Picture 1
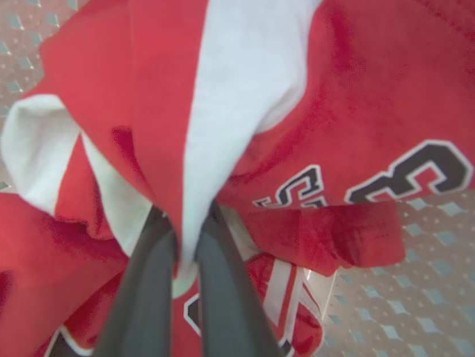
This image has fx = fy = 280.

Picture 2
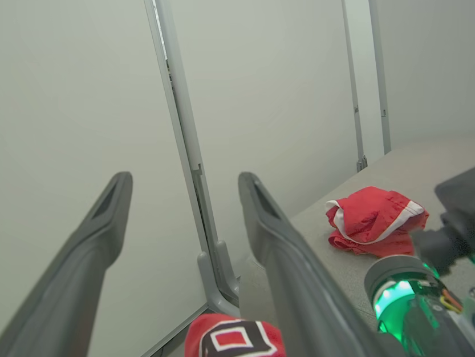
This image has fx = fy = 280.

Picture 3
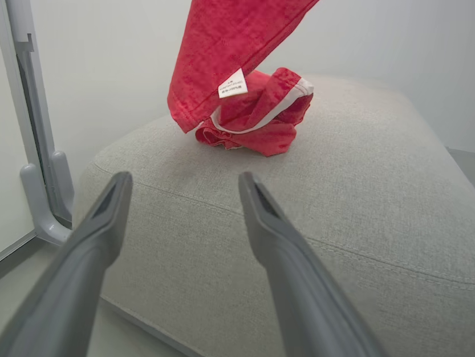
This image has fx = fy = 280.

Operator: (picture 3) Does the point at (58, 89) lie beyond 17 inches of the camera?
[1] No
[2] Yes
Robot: [2] Yes
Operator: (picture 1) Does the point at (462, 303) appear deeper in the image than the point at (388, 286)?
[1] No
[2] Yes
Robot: [1] No
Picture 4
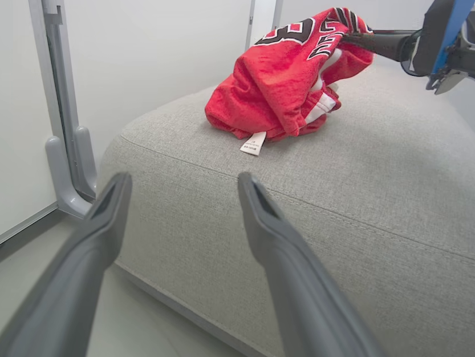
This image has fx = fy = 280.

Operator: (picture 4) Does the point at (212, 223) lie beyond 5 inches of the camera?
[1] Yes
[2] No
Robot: [1] Yes
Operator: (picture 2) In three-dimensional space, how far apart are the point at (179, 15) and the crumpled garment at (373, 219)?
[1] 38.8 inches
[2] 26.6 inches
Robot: [2] 26.6 inches
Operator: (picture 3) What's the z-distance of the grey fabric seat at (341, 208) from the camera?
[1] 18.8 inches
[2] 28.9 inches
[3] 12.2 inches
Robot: [3] 12.2 inches
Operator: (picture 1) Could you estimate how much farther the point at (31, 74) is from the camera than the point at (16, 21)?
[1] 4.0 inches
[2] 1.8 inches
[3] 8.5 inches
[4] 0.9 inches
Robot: [4] 0.9 inches
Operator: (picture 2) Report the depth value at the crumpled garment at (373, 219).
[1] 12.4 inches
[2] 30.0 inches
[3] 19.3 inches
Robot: [3] 19.3 inches
